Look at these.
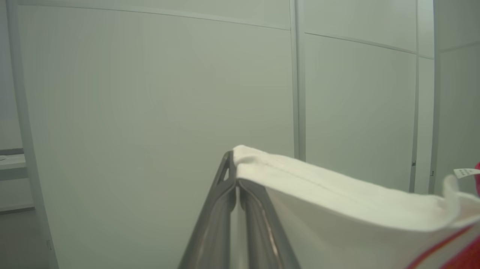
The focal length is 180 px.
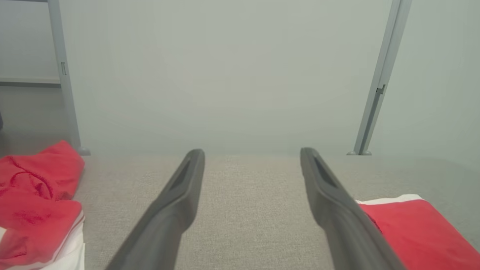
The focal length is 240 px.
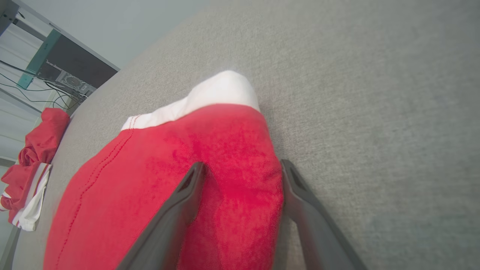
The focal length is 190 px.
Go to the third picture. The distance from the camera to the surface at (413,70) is 3.2 in.
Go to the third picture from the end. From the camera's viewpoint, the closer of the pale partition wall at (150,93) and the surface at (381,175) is the pale partition wall at (150,93).
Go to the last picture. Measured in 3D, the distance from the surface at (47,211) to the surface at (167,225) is 14.0 in.
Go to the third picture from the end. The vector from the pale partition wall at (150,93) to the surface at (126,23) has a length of 9.1 in.
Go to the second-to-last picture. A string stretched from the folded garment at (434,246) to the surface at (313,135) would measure 25.4 in.
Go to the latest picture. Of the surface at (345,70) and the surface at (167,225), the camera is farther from the surface at (345,70).
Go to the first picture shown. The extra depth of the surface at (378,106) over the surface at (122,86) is 20.1 in.
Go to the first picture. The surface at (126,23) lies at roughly 22.7 in from the camera.
